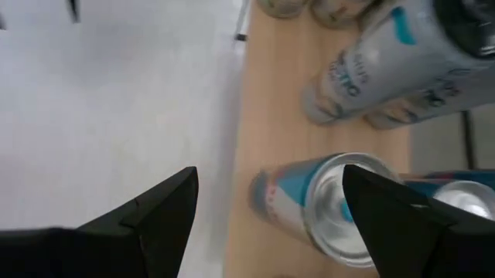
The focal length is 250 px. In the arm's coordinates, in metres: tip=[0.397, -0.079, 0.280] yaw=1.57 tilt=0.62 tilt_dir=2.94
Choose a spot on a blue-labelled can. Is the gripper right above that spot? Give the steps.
Blue-labelled can: at (325, 208)
Spot straight below the gripper: (235, 192)
Gap right in the image ≈ 0.030 m
Gap up in the image ≈ -0.011 m
Image right, in the arm's axes = (cos(yaw), sin(yaw)) = (cos(1.57), sin(1.57)) = (0.001, 1.000)
Image up, in the arm's axes = (-sin(yaw), cos(yaw)) = (-1.000, 0.001)
Move = gap right · image right + gap up · image up = 0.030 · (0.001, 1.000) + (-0.011) · (-1.000, 0.001) = (0.011, 0.030) m
Target = tip + move = (0.397, -0.079) + (0.011, 0.030) = (0.408, -0.049) m
Length of the move = √(0.011² + 0.030²) = 0.032 m
Lined up (within 0.02 m)? 0.032 ≥ 0.02, so no
